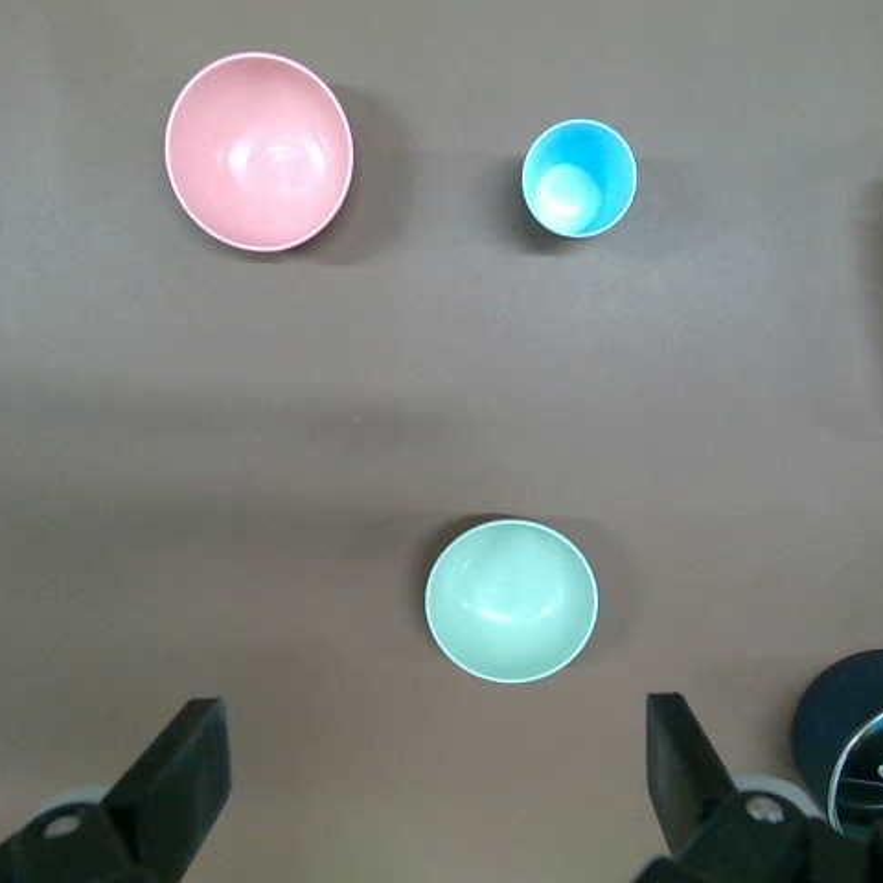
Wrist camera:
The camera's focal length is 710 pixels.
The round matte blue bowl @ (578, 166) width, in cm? That'd be about 8 centimeters.
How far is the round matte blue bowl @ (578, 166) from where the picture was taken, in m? Roughly 0.54 meters from the viewpoint.
